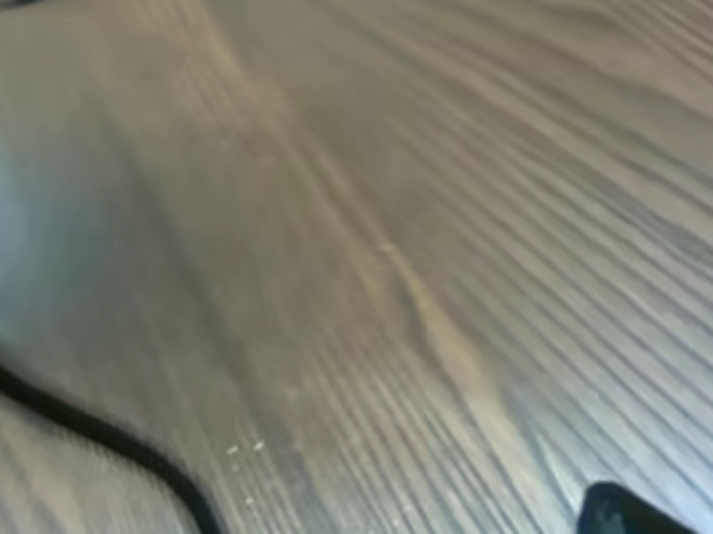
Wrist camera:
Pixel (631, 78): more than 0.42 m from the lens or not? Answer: no
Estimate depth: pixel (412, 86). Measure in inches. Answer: 14 in
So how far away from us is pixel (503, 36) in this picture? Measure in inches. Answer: 14 in
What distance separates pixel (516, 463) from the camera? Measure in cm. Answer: 29 cm
